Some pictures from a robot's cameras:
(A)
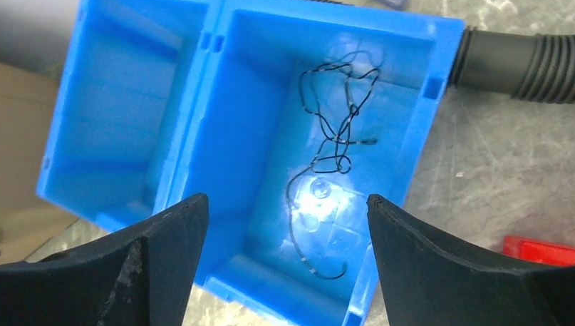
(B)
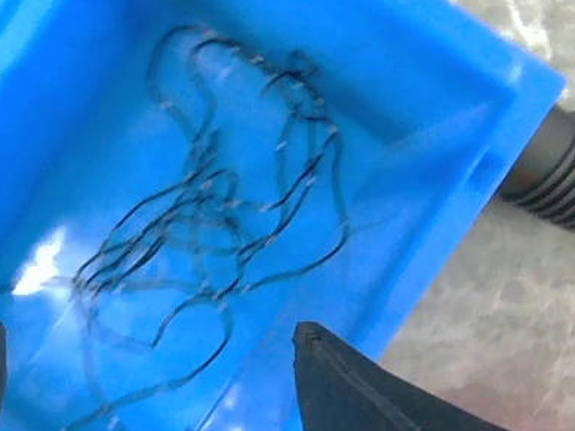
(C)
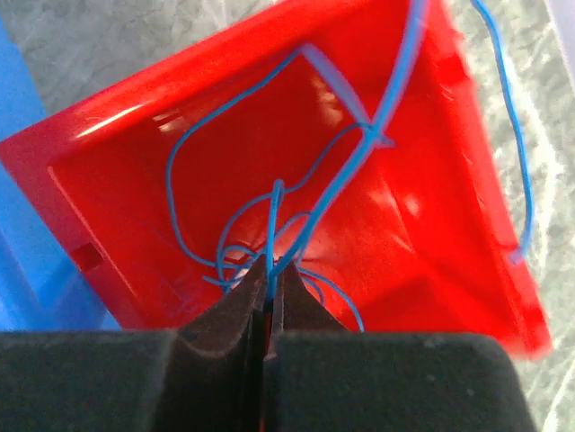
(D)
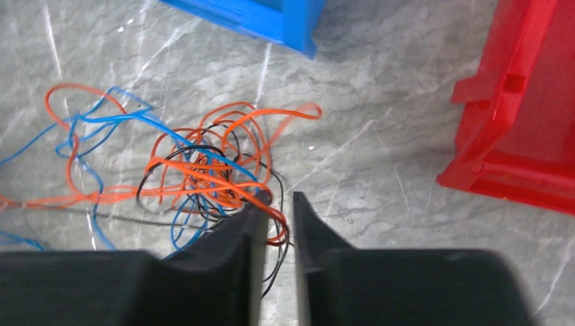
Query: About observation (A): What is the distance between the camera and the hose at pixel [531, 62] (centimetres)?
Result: Around 19.8 cm.
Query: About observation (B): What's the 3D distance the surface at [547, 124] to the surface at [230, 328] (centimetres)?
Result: Around 15.9 cm.
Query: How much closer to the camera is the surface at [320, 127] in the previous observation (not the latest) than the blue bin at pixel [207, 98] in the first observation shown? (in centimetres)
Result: 2.9 cm.
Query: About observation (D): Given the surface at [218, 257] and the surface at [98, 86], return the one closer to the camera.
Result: The surface at [218, 257].
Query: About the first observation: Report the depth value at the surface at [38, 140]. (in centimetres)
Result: Around 37.3 cm.
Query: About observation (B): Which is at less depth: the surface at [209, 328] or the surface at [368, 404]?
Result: The surface at [368, 404].
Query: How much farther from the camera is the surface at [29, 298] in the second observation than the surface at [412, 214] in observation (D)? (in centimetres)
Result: 6.7 cm.
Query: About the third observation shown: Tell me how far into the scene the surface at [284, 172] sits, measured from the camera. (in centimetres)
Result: Around 18.8 cm.
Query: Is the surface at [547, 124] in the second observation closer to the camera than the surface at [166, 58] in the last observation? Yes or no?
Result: No.
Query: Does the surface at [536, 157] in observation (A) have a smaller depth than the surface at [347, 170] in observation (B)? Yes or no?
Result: Yes.
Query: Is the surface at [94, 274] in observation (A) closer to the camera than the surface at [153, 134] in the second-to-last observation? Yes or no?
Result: Yes.
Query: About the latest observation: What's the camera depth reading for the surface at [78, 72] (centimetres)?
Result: Around 26.4 cm.
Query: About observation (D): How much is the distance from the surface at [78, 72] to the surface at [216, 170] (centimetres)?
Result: Around 15.0 cm.
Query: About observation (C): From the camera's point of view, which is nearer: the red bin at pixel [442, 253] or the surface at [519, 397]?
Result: The surface at [519, 397].
